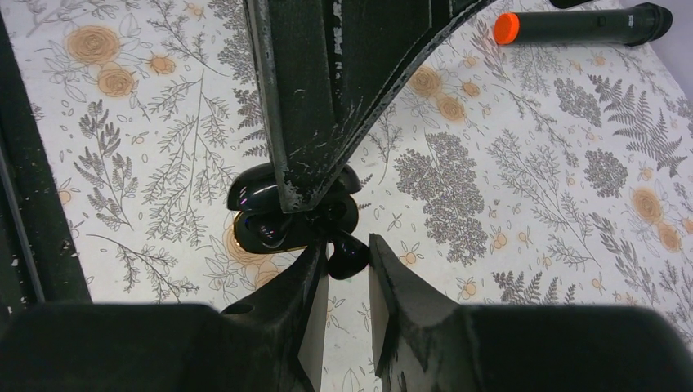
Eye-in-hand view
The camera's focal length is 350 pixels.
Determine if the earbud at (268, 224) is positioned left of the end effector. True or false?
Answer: True.
